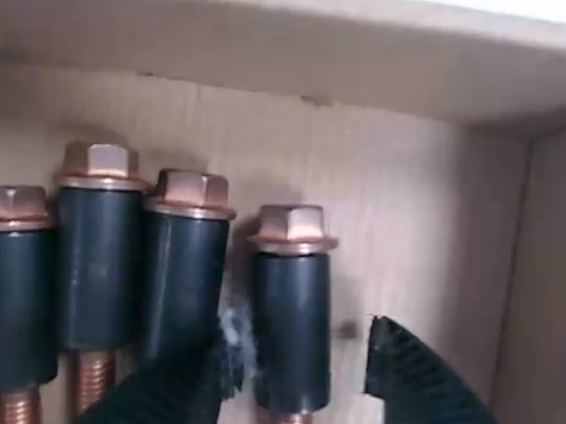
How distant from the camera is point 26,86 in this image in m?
0.124

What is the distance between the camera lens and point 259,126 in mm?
127

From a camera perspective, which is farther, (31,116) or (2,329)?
(31,116)

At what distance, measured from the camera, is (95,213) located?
0.345 feet

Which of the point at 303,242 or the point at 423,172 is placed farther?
the point at 423,172

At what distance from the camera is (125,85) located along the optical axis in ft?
0.410

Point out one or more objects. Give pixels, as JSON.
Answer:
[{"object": "box", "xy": [247, 24]}]

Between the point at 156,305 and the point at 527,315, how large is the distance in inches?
3.25

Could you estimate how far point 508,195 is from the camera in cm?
13.0

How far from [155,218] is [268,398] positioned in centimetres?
4.5

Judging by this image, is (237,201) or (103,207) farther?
(237,201)

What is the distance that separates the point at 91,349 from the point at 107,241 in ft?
0.073

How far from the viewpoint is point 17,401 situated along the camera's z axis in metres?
0.109

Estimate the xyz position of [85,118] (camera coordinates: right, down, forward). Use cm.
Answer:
(-4.5, -2.1, 12.5)

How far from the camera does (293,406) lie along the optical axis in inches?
4.37

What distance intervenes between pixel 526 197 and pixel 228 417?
0.089m

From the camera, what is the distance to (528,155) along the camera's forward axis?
0.130 metres

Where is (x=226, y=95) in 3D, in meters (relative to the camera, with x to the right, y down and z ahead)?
(-0.013, -0.027, 0.126)
